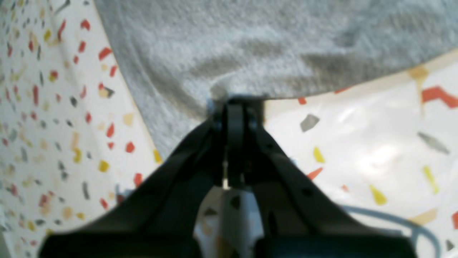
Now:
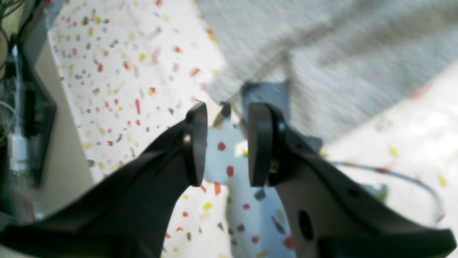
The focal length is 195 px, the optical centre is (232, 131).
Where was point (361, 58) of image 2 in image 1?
out of view
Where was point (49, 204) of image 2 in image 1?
out of view
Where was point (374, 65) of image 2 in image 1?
out of view
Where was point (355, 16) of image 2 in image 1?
out of view
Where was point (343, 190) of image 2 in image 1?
on the gripper
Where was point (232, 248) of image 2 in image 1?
out of view
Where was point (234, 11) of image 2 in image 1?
out of view
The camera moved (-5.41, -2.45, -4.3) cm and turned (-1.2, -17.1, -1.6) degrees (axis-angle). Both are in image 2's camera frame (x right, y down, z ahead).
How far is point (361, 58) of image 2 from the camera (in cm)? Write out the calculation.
Same point in image 1: out of view, so can't triangulate
Depth by eye ≈ 13.1 cm
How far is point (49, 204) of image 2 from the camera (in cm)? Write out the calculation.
Same point in image 1: out of view, so can't triangulate
Depth by eye ≈ 46.5 cm
